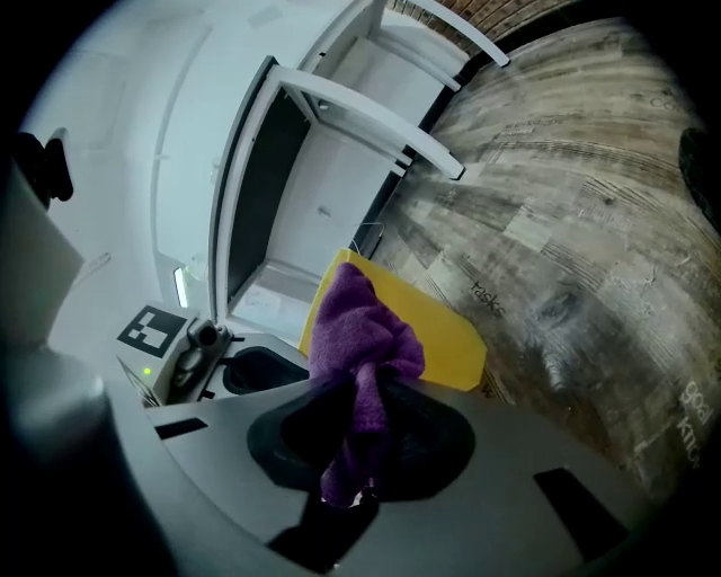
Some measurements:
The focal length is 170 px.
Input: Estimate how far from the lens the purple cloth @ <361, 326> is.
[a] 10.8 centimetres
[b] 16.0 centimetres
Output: a
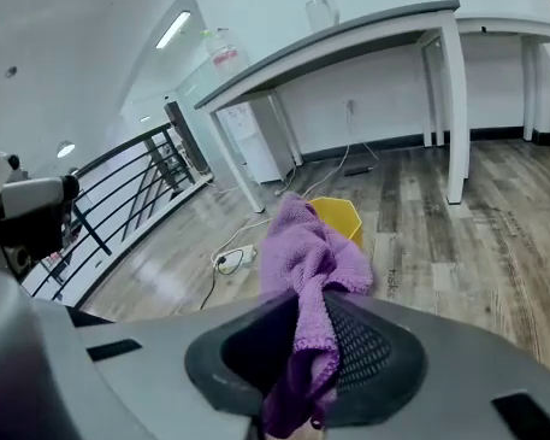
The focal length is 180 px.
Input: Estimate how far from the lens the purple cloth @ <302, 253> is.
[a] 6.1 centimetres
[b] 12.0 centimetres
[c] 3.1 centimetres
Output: b
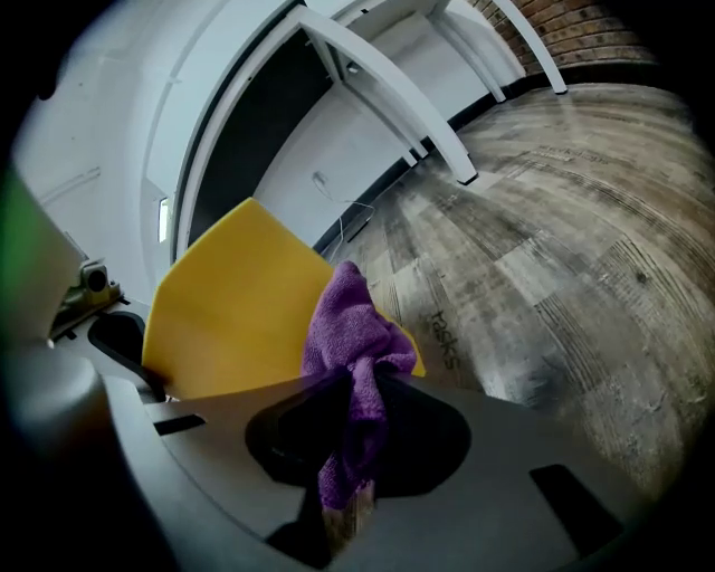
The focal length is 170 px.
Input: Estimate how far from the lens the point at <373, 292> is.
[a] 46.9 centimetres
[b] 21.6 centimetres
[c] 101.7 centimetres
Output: a
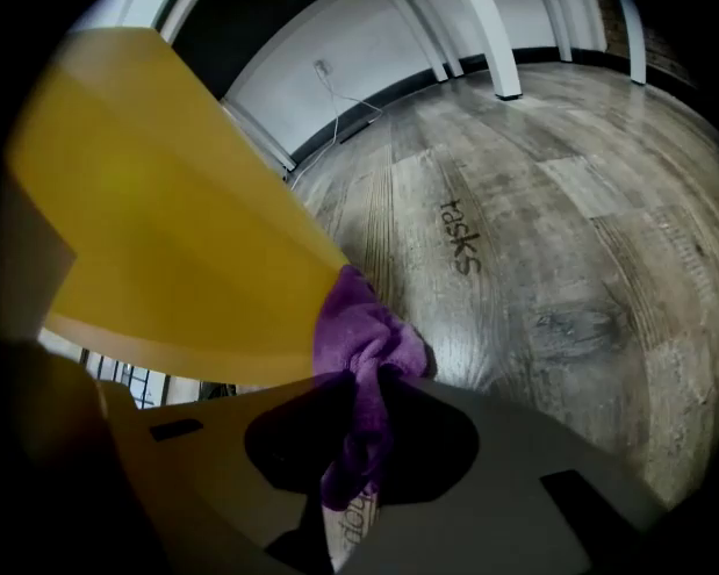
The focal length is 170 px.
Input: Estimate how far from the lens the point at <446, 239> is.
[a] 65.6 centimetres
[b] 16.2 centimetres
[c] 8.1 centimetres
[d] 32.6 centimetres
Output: b
